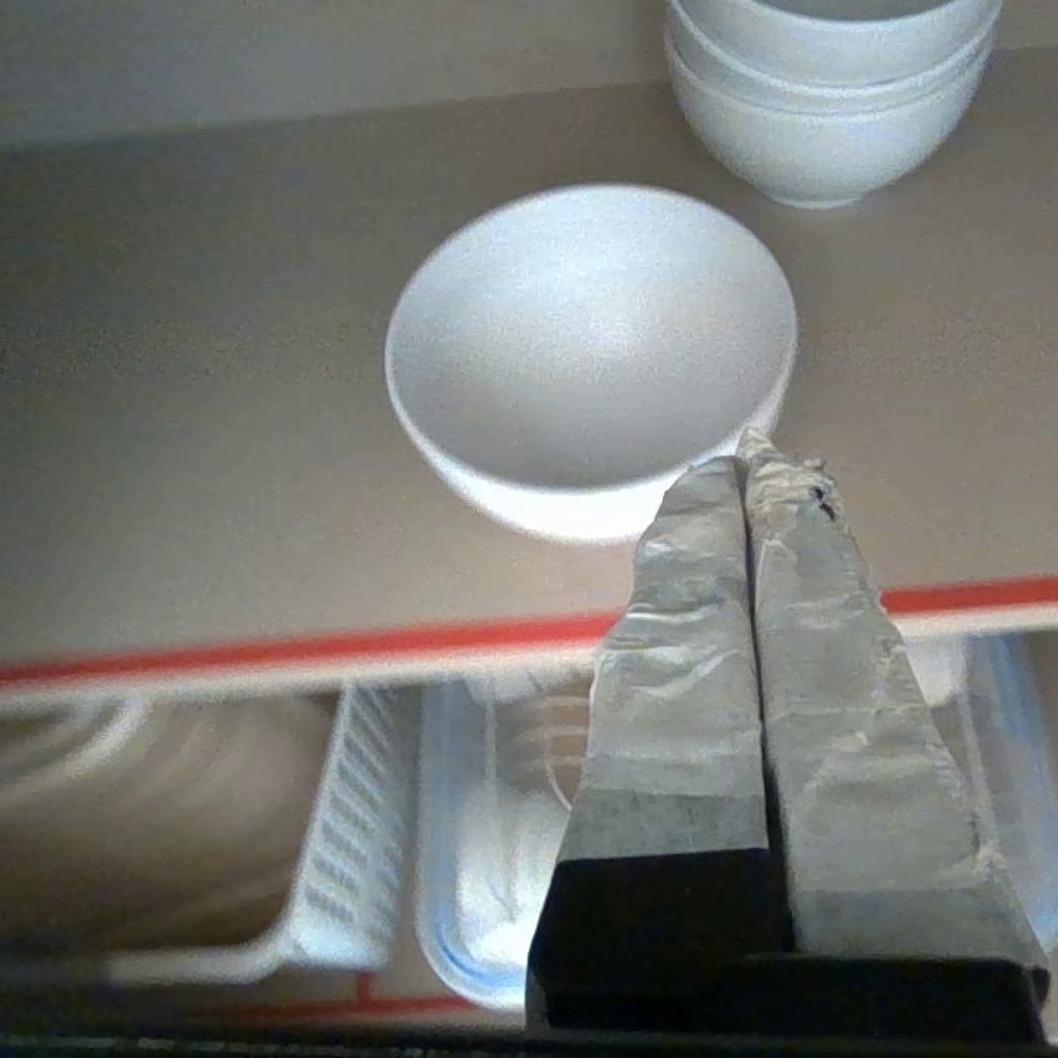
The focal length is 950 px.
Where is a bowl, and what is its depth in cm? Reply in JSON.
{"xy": [592, 328], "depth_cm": 31.4}
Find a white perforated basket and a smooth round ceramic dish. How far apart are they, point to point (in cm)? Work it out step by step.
White perforated basket: pixel (325, 898), depth ≈ 50.0 cm
Smooth round ceramic dish: pixel (814, 159), depth ≈ 32.2 cm
Gap in the image plane ≈ 39.7 cm
Depth gap = 50.0 - 32.2 = 17.8 cm
Straight-line distance = √(gap in the image plane² + depth gap²) = √(39.7² + 17.8²) = 43.5 cm
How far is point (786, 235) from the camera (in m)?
0.365
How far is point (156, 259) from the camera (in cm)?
38.1
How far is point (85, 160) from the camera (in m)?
0.410
